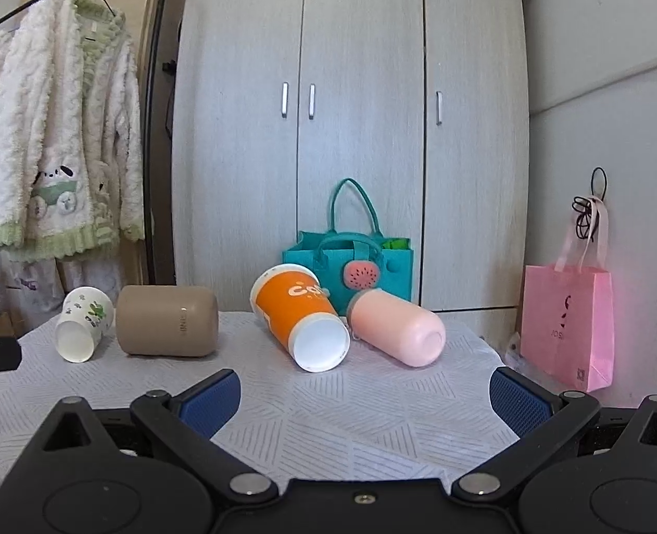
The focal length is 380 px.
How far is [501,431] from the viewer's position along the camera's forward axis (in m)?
0.261

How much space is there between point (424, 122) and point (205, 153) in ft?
1.992

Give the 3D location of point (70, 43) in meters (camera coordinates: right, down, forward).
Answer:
(-0.592, -0.504, 0.618)

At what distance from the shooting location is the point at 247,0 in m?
0.907

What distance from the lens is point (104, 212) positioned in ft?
2.678

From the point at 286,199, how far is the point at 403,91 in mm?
443

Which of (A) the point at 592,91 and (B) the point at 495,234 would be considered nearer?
(A) the point at 592,91

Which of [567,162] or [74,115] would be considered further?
[567,162]

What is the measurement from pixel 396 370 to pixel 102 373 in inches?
12.01

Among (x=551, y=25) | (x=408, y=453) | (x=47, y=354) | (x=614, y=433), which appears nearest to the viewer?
(x=614, y=433)

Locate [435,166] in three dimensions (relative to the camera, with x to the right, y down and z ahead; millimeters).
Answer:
(296, -285, 1037)

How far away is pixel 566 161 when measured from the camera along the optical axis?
89.3 cm

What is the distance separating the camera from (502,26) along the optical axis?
0.963 meters

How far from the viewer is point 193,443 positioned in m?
0.067

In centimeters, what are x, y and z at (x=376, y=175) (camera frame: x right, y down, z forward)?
(12.8, -25.0, 103.2)

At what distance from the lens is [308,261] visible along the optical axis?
86.0 cm

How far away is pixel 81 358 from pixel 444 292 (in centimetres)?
97.2

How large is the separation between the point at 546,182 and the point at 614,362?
0.586m

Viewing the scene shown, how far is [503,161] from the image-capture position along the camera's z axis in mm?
1049

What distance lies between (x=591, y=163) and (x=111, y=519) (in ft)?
3.412

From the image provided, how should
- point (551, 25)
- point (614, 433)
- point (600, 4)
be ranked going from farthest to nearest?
point (551, 25) > point (600, 4) > point (614, 433)

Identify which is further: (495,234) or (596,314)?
(495,234)

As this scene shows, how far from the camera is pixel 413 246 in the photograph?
1.076 m
